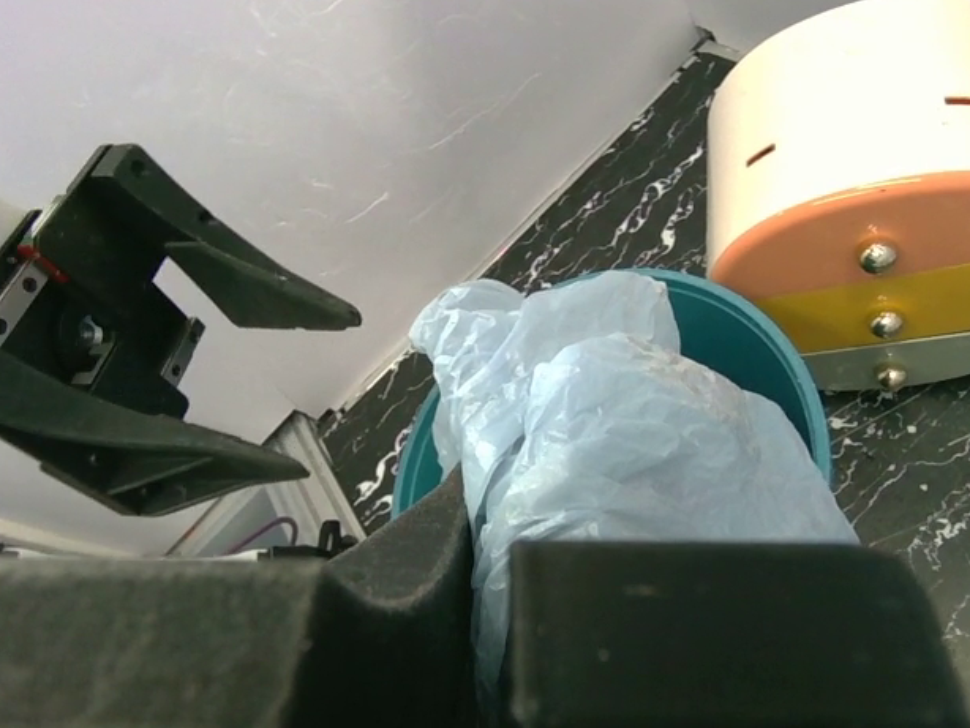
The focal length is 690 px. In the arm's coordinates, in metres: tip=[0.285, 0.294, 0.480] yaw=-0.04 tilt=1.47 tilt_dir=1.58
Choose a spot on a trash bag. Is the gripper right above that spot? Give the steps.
Trash bag: at (612, 446)
Where the gripper would land: (831, 699)
Error right in the picture ≈ 0.039 m (measured parallel to the ground, though from here the point appears left of the landing spot)
Error up in the picture ≈ -0.024 m (measured parallel to the ground, though from here the point appears above the landing spot)
Picture right, in the arm's axes = (cos(yaw), sin(yaw)) = (cos(-0.04), sin(-0.04)) = (0.999, -0.040)
Picture up, in the arm's axes = (-sin(yaw), cos(yaw)) = (0.040, 0.999)
Move = error right * picture right + error up * picture up = 0.039 * (0.999, -0.040) + (-0.024) * (0.040, 0.999) = (0.038, -0.026) m
Goal = tip + move = (0.285, 0.294) + (0.038, -0.026) = (0.323, 0.268) m
Length of the move = sqrt(0.038^2 + (-0.026)^2) = 0.046 m
Lined up (within 0.02 m)? 0.046 >= 0.02, so no
